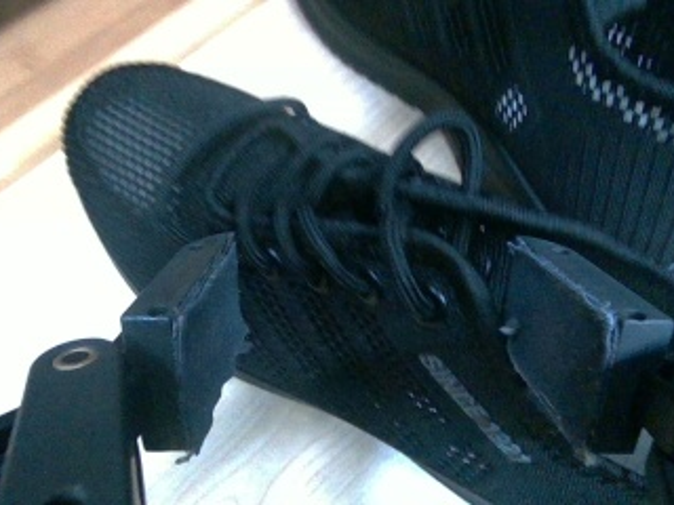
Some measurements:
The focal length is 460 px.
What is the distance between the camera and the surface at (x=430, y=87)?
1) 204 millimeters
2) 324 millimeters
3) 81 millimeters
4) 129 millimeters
1
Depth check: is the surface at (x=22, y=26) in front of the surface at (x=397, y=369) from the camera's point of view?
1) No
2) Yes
1
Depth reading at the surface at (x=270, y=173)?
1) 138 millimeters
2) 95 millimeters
1
